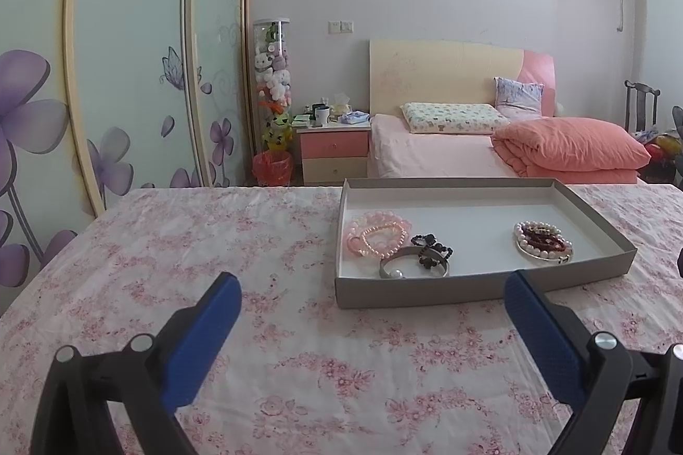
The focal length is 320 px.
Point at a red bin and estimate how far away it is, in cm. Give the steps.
Position in the image: (271, 168)
Opposite edges: (252, 167), (293, 167)
Size in pixels = 293 - 252 = 41 px
Actual size: about 26.5 cm
Distance = focal length * actual size / size in pixels = 320 * 26.5 / 41 = 206.8 cm
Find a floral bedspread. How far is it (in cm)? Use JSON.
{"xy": [323, 394], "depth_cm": 18.2}
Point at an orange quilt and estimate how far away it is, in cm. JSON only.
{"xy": [568, 152], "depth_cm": 113.7}
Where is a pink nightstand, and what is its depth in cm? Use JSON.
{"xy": [334, 152], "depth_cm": 203.0}
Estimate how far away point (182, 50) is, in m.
1.19
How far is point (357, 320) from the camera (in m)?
0.25
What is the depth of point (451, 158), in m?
1.50
